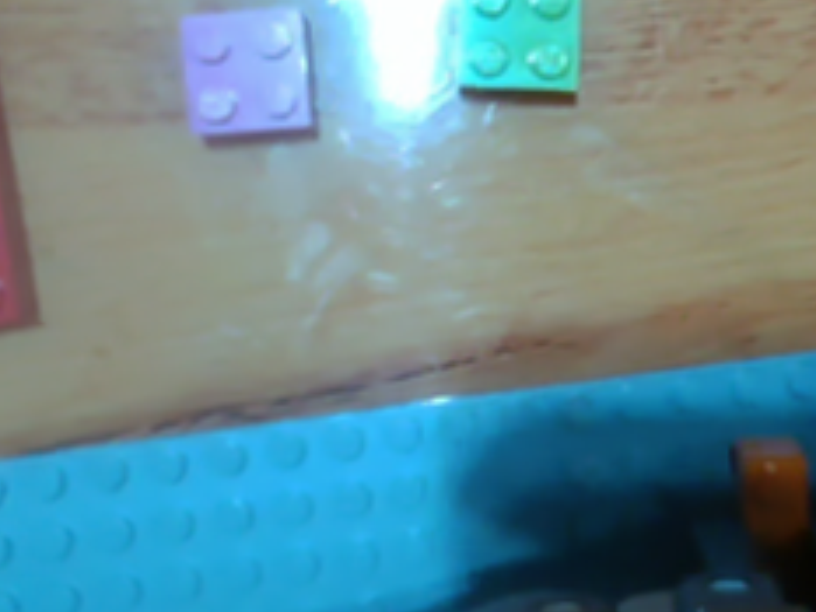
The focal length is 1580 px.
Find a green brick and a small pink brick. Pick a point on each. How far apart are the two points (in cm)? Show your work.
Green brick: pixel (516, 8), depth ≈ 21.3 cm
Small pink brick: pixel (243, 47), depth ≈ 21.1 cm
Difference in the image plane ≈ 3.7 cm
Depth difference = 21.3 - 21.1 = 0.2 cm
Distance = sqrt(difference in the image plane^2 + depth difference^2) = sqrt(3.7^2 + 0.2^2) = 3.7 cm
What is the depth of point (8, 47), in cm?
21.7
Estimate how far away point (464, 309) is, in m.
0.220
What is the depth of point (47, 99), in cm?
21.7
